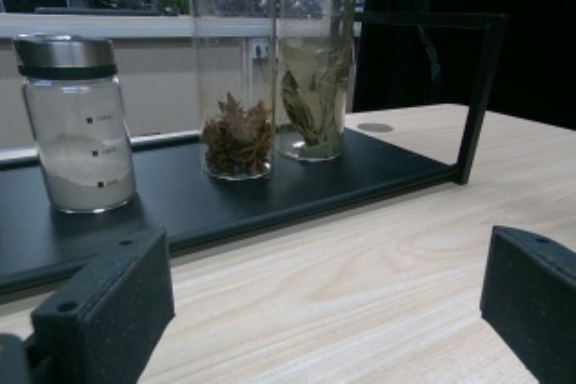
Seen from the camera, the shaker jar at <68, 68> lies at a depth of 22.6 cm.
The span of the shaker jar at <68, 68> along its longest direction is 10.8 cm.
